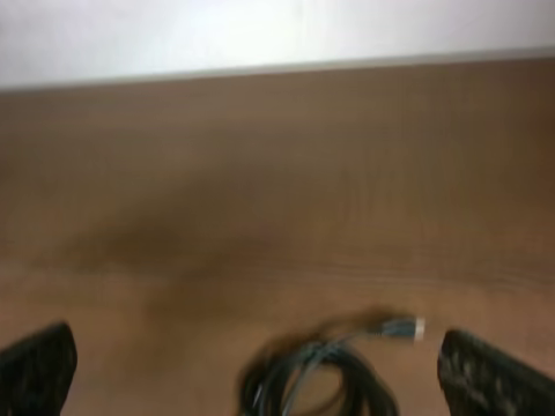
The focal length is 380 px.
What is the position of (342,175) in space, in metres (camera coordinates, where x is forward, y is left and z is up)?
(0.504, -0.086, 0.044)

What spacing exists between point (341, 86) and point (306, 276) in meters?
0.361

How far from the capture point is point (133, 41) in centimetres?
66.7

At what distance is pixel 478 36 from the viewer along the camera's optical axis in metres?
0.600

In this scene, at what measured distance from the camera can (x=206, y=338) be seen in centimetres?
38.4

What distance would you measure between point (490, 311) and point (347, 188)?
207 millimetres

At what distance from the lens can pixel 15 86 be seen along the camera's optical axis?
30.45 inches

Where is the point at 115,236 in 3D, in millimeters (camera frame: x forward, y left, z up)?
(487, 215, -38)

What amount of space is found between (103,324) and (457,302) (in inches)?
14.71

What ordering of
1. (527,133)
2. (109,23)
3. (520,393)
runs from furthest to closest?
(109,23) > (527,133) > (520,393)

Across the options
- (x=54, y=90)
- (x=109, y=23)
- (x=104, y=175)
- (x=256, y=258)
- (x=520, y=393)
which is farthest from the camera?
(x=54, y=90)

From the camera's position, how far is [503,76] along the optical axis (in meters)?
0.591

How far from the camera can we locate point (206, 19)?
62.2 cm

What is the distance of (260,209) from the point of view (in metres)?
0.484

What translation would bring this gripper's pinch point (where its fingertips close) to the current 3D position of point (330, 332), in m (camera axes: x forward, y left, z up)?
(0.278, -0.056, -0.088)

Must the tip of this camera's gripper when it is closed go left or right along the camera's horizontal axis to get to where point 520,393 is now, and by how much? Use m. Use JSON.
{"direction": "right", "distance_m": 0.048}

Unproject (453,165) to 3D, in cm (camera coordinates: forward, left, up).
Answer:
(48.9, -22.5, 5.4)

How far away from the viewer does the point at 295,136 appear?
565 millimetres

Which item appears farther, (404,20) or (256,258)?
(404,20)

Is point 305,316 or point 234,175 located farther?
point 234,175

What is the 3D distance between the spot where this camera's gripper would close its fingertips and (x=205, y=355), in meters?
0.308

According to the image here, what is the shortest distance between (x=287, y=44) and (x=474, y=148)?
34.5 cm

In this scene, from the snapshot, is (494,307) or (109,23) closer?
(494,307)

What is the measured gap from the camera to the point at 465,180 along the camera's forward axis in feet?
1.542

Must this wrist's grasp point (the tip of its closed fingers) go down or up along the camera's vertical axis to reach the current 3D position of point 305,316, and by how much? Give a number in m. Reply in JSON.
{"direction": "down", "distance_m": 0.076}

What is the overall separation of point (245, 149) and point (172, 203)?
136mm

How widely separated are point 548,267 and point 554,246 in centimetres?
2.8
